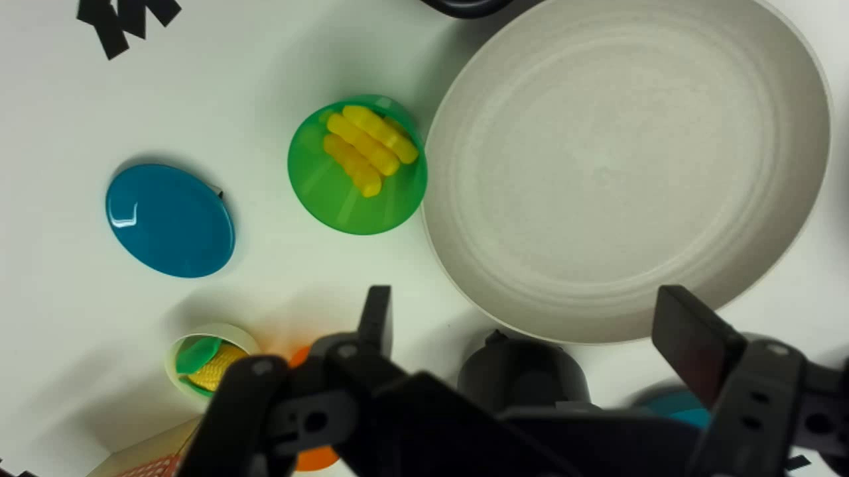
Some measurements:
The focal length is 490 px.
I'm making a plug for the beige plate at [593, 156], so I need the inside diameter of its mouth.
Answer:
about 234 mm
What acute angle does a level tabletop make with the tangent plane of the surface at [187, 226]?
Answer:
about 2°
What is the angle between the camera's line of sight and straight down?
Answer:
about 29°
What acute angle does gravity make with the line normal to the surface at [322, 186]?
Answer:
about 54°
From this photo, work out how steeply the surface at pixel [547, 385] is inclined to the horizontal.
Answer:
about 87°
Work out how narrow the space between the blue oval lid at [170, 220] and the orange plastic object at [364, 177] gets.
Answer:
about 110 mm
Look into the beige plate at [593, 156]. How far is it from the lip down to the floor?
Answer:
about 29 mm
